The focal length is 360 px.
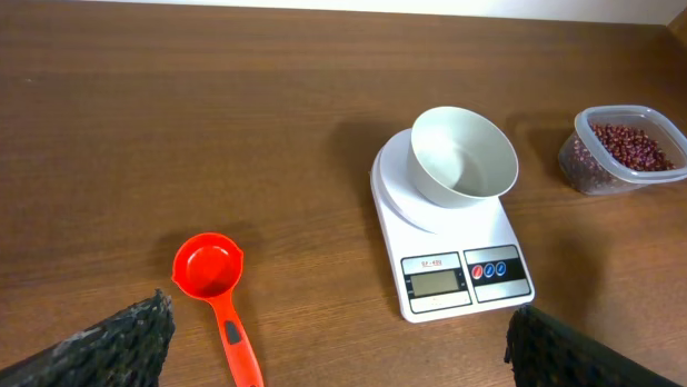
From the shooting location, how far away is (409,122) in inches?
19.89

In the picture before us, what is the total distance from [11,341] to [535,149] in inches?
24.61

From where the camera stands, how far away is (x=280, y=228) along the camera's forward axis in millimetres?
383

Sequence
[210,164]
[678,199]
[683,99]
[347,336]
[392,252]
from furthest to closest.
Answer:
[683,99]
[678,199]
[210,164]
[392,252]
[347,336]

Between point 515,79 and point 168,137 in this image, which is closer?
point 168,137

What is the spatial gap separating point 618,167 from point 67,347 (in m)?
0.53

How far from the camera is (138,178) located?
38.1 cm

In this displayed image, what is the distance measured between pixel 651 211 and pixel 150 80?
0.71 meters

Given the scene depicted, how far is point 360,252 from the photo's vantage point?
386 millimetres

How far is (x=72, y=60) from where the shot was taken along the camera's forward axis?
445mm

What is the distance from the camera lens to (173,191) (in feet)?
1.25

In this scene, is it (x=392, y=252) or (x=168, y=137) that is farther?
(x=168, y=137)

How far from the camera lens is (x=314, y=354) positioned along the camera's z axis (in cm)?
32.5

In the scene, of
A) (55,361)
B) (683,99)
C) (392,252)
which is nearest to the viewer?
(55,361)

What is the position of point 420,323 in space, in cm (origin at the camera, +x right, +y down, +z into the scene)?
(7.7, 13.0, 35.9)

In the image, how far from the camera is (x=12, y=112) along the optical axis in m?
0.39

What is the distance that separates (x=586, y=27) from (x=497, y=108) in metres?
0.42

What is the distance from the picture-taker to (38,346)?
288mm

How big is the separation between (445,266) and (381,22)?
0.45m

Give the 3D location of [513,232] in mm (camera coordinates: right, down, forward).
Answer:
(195, 45, 411)

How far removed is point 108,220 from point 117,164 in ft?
0.22

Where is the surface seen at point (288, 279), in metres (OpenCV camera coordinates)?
(-0.054, 0.085, 0.356)
